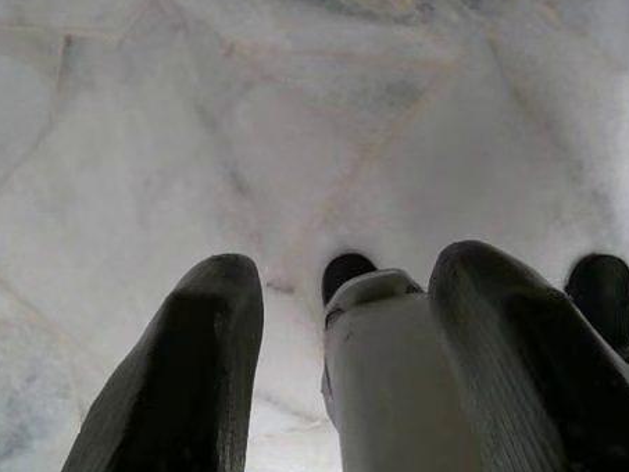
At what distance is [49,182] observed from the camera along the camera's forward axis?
64.9cm

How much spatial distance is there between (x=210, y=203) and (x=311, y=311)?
0.550 ft

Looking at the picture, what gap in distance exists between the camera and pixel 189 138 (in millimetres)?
645

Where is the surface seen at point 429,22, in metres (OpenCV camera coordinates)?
(0.130, -0.240, 0.638)

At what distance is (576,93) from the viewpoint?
2.077ft

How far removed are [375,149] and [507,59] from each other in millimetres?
179

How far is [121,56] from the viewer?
649 millimetres

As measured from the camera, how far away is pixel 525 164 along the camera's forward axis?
0.632 meters

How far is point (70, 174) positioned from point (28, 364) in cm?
22.4

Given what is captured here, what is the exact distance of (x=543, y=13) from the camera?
636 mm

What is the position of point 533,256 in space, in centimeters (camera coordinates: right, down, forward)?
(24.2, 2.2, 62.9)

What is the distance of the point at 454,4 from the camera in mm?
637

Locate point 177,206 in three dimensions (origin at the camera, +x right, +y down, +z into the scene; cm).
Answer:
(-15.7, -3.4, 64.5)

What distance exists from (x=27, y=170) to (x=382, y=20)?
443mm

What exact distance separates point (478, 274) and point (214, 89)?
60.2 cm

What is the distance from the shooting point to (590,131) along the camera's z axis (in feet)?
2.074

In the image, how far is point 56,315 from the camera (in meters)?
0.647

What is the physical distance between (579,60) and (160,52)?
475 millimetres
